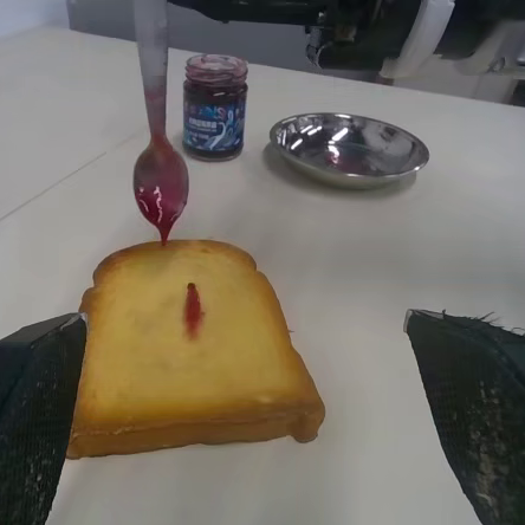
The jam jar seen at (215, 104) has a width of 5 centimetres.
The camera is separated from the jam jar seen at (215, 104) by 39 centimetres.
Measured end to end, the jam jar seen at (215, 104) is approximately 9 centimetres.
